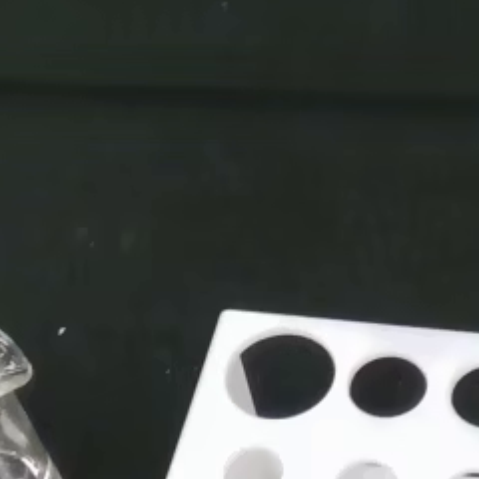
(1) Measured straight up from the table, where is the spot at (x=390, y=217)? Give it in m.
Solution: 0.000m
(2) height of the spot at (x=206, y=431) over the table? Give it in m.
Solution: 0.090m
